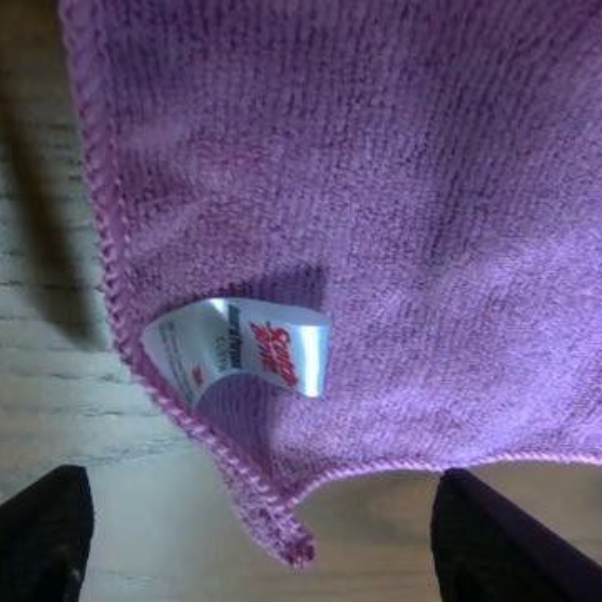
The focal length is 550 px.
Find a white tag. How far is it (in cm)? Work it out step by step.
Pixel: (224, 336)
Opposite edges: (150, 354), (327, 342)
Apparent span = sqrt((327 - 150)^2 + (354 - 342)^2) = 177 px
Actual span: about 3.3 cm
Distance = focal length * actual span / apparent span = 550 * 3.3 / 177 = 10.3 cm
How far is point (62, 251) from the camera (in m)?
0.095
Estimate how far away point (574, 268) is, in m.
0.110
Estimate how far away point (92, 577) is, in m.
0.162
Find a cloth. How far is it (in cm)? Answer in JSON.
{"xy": [474, 174], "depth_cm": 9.3}
